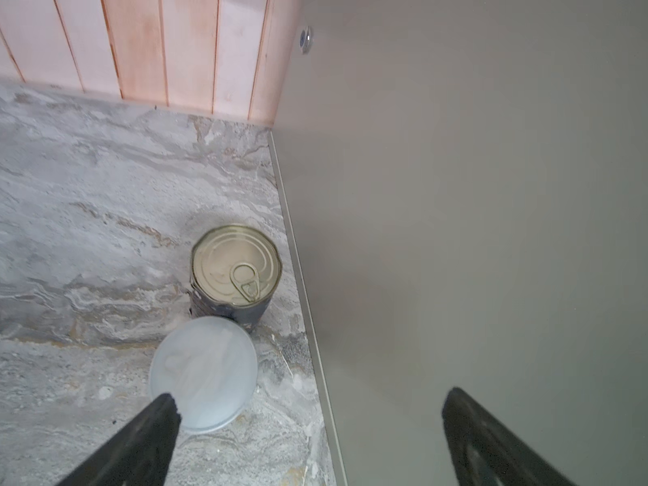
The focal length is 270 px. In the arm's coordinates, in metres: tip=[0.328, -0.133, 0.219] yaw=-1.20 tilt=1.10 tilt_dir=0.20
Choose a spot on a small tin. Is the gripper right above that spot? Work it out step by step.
Small tin: pixel (235, 257)
Where the gripper would land: (238, 438)
Error right in the image ≈ -0.031 m
Error up in the image ≈ 0.114 m
Image right, in the arm's axes = (cos(yaw), sin(yaw)) = (cos(-1.20), sin(-1.20)) = (0.362, -0.932)
Image up, in the arm's axes = (-sin(yaw), cos(yaw)) = (0.932, 0.362)
Move = error right × image right + error up × image up = -0.031 × (0.362, -0.932) + 0.114 × (0.932, 0.362) = (0.095, 0.070) m
New position = tip + move = (0.328, -0.133) + (0.095, 0.070) = (0.423, -0.063) m
Distance to move = √(0.095² + 0.070²) = 0.118 m
Lined up (within 0.02 m)? 0.118 ≥ 0.02, so no
